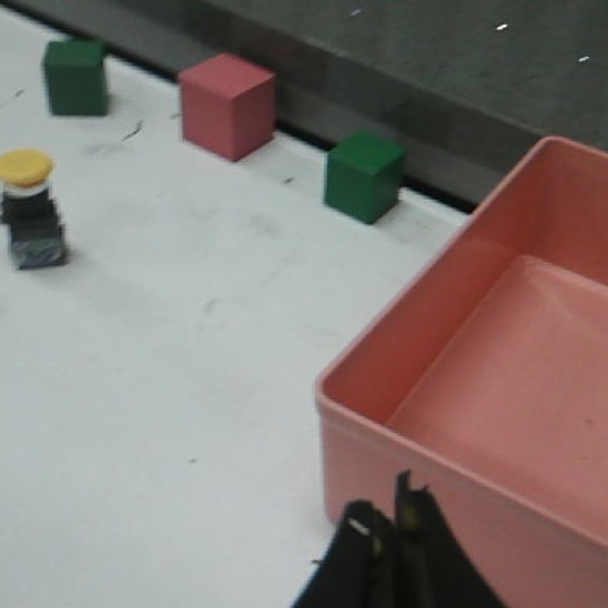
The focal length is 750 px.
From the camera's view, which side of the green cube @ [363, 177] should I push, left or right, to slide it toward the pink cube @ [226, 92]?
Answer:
right
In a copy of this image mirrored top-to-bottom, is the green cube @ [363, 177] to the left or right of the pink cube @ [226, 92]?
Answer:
right
